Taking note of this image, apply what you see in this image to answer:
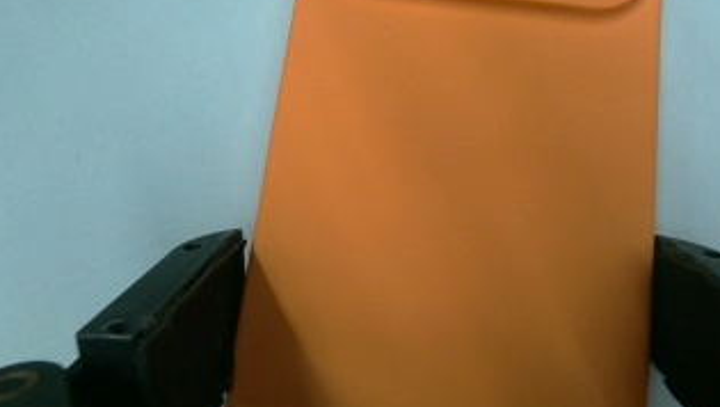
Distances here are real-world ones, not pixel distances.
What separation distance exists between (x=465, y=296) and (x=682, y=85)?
74 mm

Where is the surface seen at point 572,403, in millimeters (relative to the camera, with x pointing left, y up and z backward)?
(-32, -31, -73)

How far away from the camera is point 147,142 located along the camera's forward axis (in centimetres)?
11.2

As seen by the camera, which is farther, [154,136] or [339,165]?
[154,136]

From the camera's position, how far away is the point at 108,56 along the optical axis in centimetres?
11.7

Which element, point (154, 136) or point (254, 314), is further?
point (154, 136)

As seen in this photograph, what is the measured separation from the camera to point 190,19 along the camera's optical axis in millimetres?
118

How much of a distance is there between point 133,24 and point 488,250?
96mm

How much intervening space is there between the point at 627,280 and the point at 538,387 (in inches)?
0.88

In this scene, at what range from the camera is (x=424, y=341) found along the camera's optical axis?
2.99 inches

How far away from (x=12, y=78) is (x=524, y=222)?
11.6cm

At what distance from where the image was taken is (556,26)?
85 millimetres

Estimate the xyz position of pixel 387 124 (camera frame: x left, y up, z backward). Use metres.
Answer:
(-0.005, 0.013, -0.084)

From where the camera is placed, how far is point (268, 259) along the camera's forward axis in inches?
3.20

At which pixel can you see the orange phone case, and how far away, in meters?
(458, 232), 0.079 meters

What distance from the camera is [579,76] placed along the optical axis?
0.083 m

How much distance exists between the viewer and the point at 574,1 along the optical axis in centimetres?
8.4
